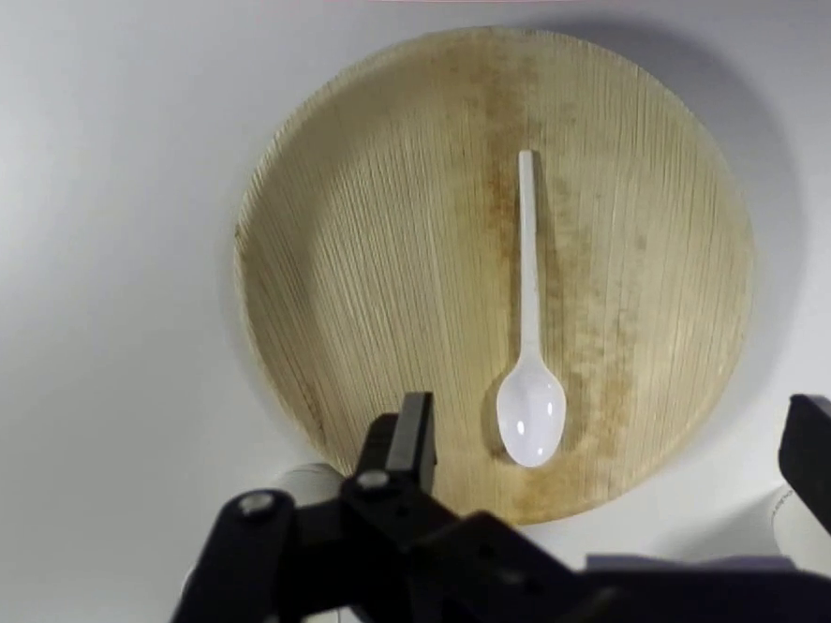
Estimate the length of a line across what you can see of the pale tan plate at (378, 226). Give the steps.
Actual size ≈ 24.5 cm
Edge pixels: (253, 182), (738, 352)
Apparent size = sqrt((738 - 253)^2 + (352 - 182)^2) = 514 px
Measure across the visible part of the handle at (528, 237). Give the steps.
Actual size ≈ 10.4 cm
Edge pixels: (528, 150), (530, 354)
Apparent size = sqrt((530 - 528)^2 + (354 - 150)^2) = 204 px
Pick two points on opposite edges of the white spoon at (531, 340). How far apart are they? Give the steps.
Actual size ≈ 16.9 cm
Edge pixels: (531, 152), (531, 467)
Apparent size = 467 - 152 = 315 px
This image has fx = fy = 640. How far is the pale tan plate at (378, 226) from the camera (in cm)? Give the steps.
Depth = focal length * actual size / apparent size = 640 * 24.5 / 514 = 30.5 cm
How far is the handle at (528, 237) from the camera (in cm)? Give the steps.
Depth = focal length * actual size / apparent size = 640 * 10.4 / 204 = 32.6 cm
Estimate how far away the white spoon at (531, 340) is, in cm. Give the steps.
Depth = focal length * actual size / apparent size = 640 * 16.9 / 315 = 34.3 cm
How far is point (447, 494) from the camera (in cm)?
36.0
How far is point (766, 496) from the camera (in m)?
0.374
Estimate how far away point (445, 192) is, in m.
0.315
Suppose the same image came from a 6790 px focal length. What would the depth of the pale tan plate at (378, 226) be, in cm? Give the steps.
Depth = focal length * actual size / apparent size = 6790 * 24.5 / 514 = 323.6 cm
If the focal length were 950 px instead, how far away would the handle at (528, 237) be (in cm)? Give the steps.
Depth = focal length * actual size / apparent size = 950 * 10.4 / 204 = 48.4 cm
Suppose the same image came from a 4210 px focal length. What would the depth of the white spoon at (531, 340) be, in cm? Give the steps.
Depth = focal length * actual size / apparent size = 4210 * 16.9 / 315 = 225.9 cm
